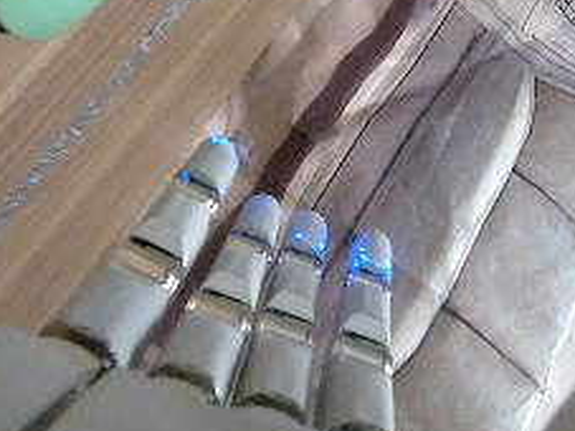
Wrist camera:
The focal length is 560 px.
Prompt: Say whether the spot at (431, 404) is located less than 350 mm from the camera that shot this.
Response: No

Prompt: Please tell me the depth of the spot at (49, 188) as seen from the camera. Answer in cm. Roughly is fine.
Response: 37 cm

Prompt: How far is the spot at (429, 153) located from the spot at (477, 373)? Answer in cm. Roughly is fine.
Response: 23 cm

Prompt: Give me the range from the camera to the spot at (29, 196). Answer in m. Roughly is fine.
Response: 0.35 m

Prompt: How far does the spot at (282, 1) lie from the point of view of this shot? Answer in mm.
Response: 615 mm

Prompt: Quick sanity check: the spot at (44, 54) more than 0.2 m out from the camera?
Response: Yes

